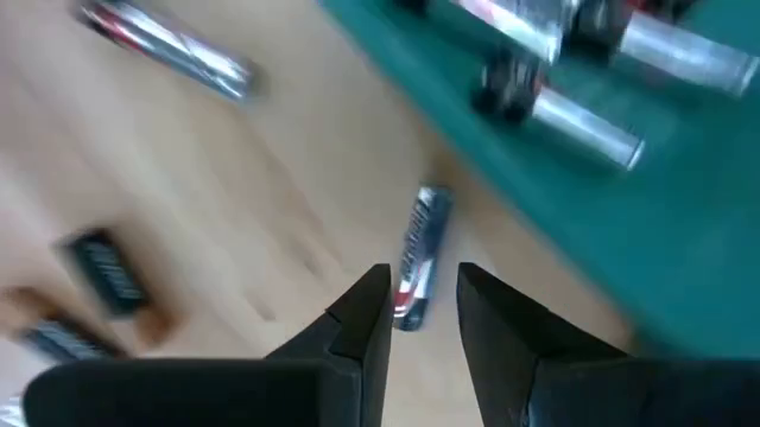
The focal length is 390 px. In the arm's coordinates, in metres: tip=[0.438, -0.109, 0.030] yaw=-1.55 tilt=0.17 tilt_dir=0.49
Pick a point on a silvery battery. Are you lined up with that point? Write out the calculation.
Silvery battery: pixel (423, 237)
Spot straight below the gripper: (422, 259)
Gap right in the image ≈ 0.000 m
Gap up in the image ≈ 0.008 m
Image right, in the arm's axes = (cos(yaw), sin(yaw)) = (cos(-1.55), sin(-1.55)) = (0.021, -1.000)
Image up, in the arm's axes = (-sin(yaw), cos(yaw)) = (1.000, 0.021)
Move = gap right × image right + gap up × image up = 0.000 × (0.021, -1.000) + 0.008 × (1.000, 0.021) = (0.008, 0.000) m
New position = tip + move = (0.438, -0.109) + (0.008, 0.000) = (0.446, -0.109) m
Distance to move = √(0.008² + 0.000²) = 0.008 m
Lined up (within 0.02 m)? 0.008 < 0.02, so yes
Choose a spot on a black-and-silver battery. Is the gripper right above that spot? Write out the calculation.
Black-and-silver battery: pixel (133, 27)
Spot straight below the gripper: (422, 259)
Gap right in the image ≈ -0.090 m
Gap up in the image ≈ 0.074 m
Image right, in the arm's axes = (cos(yaw), sin(yaw)) = (cos(-1.55), sin(-1.55)) = (0.021, -1.000)
Image up, in the arm's axes = (-sin(yaw), cos(yaw)) = (1.000, 0.021)
Move = gap right × image right + gap up × image up = -0.090 × (0.021, -1.000) + 0.074 × (1.000, 0.021) = (0.072, 0.092) m
New position = tip + move = (0.438, -0.109) + (0.072, 0.092) = (0.510, -0.017) m
Distance to move = √(0.072² + 0.092²) = 0.117 m
Lined up (within 0.02 m)? 0.117 ≥ 0.02, so no
